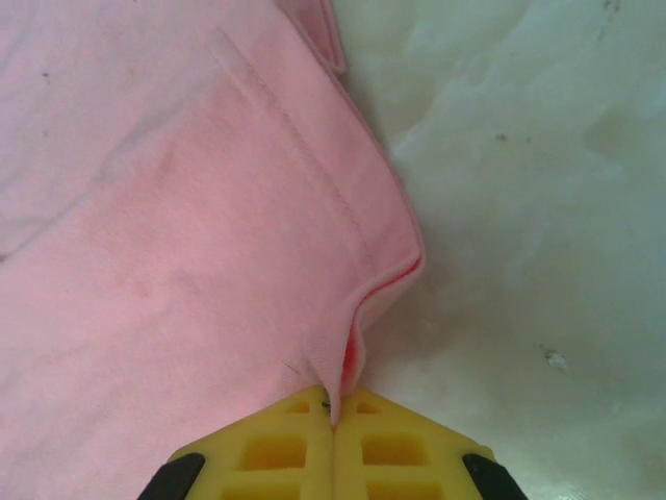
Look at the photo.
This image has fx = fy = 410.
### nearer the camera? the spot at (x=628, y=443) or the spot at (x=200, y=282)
The spot at (x=628, y=443).

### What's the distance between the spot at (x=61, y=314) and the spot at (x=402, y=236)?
144 mm.

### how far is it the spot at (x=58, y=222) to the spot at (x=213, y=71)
88 mm.

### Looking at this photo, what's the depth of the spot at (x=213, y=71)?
140 mm.

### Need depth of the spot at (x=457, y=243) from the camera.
114 mm.

